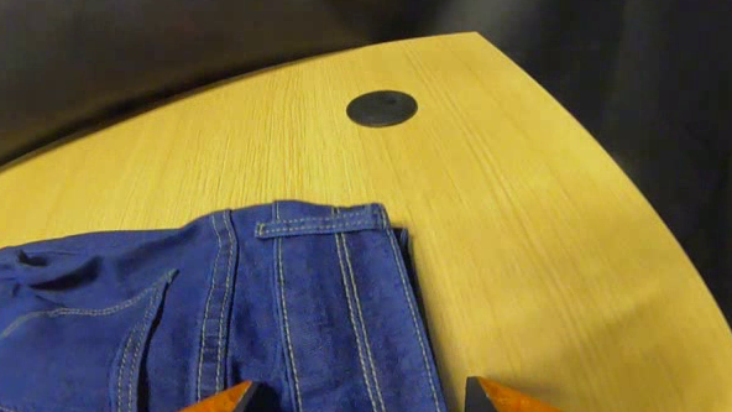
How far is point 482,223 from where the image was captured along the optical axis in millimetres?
203

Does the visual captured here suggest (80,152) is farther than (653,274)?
Yes

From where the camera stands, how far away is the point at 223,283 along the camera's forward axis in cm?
18.3

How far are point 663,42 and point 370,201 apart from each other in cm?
38.3

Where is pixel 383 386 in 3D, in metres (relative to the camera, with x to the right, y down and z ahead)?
(0.007, 0.082, 0.144)

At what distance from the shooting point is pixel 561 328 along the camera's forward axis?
0.513 feet

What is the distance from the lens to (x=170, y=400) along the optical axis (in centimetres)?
14.0

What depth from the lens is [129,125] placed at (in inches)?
13.49

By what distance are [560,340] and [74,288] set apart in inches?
10.78

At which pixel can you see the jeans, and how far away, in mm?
(89, 343), 162 mm

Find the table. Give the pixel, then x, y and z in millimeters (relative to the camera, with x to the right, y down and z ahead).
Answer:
(559, 267), at (96, 34, 178)

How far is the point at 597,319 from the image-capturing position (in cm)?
15.7

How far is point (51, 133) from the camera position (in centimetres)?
34.5

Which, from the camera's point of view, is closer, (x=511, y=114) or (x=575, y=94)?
(x=511, y=114)

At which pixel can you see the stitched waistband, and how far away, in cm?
(336, 332), 16.1 cm

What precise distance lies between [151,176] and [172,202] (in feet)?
0.161

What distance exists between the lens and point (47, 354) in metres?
0.154

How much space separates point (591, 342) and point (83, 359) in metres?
0.253

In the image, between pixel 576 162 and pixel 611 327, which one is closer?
pixel 611 327

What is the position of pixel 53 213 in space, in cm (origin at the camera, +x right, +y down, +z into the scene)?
(-27.2, 0.2, 26.7)
